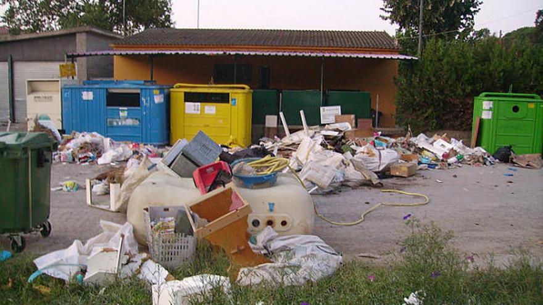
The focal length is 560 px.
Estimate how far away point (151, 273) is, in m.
4.785
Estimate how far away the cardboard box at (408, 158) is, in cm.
1185.9
